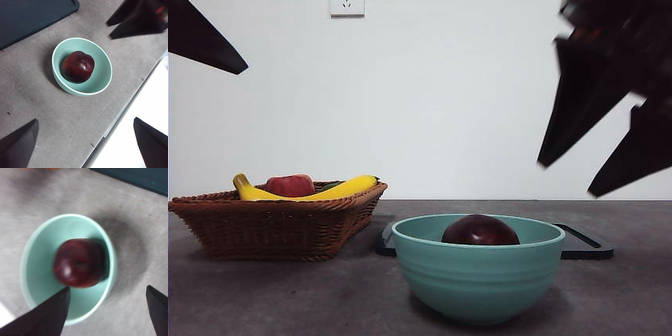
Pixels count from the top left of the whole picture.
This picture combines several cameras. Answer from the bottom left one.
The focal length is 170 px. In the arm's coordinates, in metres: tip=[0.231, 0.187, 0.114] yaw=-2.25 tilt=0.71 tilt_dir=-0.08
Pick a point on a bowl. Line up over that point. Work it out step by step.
Bowl: at (36, 257)
Where the gripper would land: (140, 289)
Error right in the image ≈ -0.110 m
Error up in the image ≈ 0.036 m
Image right, in the arm's axes = (cos(yaw), sin(yaw)) = (cos(-2.25), sin(-2.25)) = (-0.628, -0.778)
Image up, in the arm's axes = (-sin(yaw), cos(yaw)) = (0.778, -0.628)
Move = error right × image right + error up × image up = -0.110 × (-0.628, -0.778) + 0.036 × (0.778, -0.628) = (0.097, 0.063) m
Target = tip + move = (0.231, 0.187) + (0.097, 0.063) = (0.328, 0.250) m
Length of the move = √(0.097² + 0.063²) = 0.116 m
Lined up before moving (within 0.02 m)? 0.116 ≥ 0.02, so no
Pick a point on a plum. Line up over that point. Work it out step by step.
Plum: at (80, 262)
Where the gripper would land: (140, 289)
Error right in the image ≈ -0.046 m
Error up in the image ≈ 0.027 m
Image right, in the arm's axes = (cos(yaw), sin(yaw)) = (cos(-2.25), sin(-2.25)) = (-0.628, -0.778)
Image up, in the arm's axes = (-sin(yaw), cos(yaw)) = (0.778, -0.628)
Move = error right × image right + error up × image up = -0.046 × (-0.628, -0.778) + 0.027 × (0.778, -0.628) = (0.050, 0.019) m
Target = tip + move = (0.231, 0.187) + (0.050, 0.019) = (0.281, 0.206) m
Length of the move = √(0.050² + 0.019²) = 0.053 m
Lined up before moving (within 0.02 m)? 0.053 ≥ 0.02, so no
